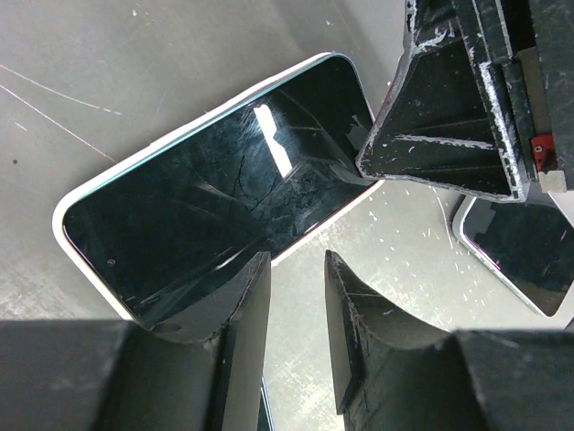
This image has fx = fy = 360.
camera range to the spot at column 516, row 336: 33 millimetres
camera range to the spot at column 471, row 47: 97 millimetres
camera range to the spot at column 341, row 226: 200 millimetres
